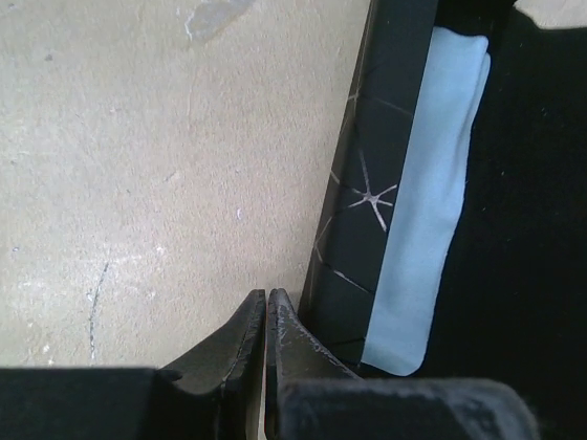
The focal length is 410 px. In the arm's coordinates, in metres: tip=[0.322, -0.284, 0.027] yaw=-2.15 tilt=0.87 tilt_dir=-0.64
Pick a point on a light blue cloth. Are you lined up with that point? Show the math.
Light blue cloth: pixel (430, 195)
Going straight down, the gripper lands at: (267, 295)
Offset right in the picture: about 0.062 m
Offset up in the picture: about 0.039 m
Picture right, in the arm's axes = (cos(yaw), sin(yaw)) = (cos(-2.15), sin(-2.15)) = (-0.547, -0.837)
Picture up, in the arm's axes = (-sin(yaw), cos(yaw)) = (0.837, -0.547)
Move = offset right * picture right + offset up * picture up = 0.062 * (-0.547, -0.837) + 0.039 * (0.837, -0.547) = (-0.001, -0.073) m
New position = tip + move = (0.322, -0.284) + (-0.001, -0.073) = (0.321, -0.357) m
Distance to move = sqrt((-0.001)^2 + (-0.073)^2) = 0.073 m
Lined up (within 0.02 m)? 0.073 >= 0.02, so no
